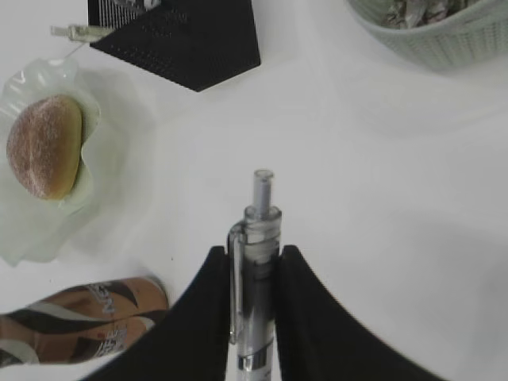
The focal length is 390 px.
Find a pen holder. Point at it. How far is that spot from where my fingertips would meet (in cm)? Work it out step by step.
Where the fingertips would meet: pixel (251, 257), depth ≈ 12.1 cm
Pen holder: pixel (194, 43), depth ≈ 27.8 cm
Forward = object depth - fingertip depth = 27.8 - 12.1 = 15.7 cm
Right of the fingertips ≈ -4.2 cm
Down from the fingertips ≈ -12.0 cm
Distance = sqrt(forward^2 + right^2 + down^2) = sqrt(15.7^2 + (-4.2)^2 + (-12.0)^2) = 20.2 cm
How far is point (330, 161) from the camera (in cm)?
27.8
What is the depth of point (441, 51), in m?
0.203
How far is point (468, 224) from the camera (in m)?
0.227
